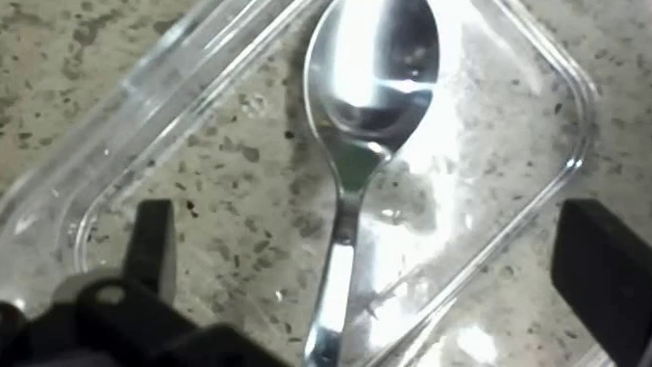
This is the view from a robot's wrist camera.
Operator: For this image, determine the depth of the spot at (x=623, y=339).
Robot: about 14.3 centimeters
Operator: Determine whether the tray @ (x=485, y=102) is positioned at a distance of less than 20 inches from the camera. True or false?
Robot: true
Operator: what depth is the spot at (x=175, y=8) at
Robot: about 20.8 centimeters
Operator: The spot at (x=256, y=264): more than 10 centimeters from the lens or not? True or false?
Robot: true
